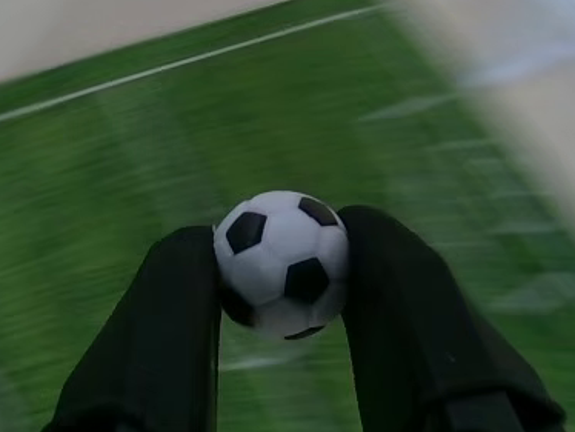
[INFO] camera depth of the point at [206, 305]: 7 centimeters.
[INFO] viewer distance to the soccer ball at pixel [282, 263]: 9 centimeters.
[INFO] further back: the point at [39, 340] or the point at [113, 199]: The point at [113, 199].
[INFO] the point at [489, 254] distance from viewpoint: 20 centimeters.
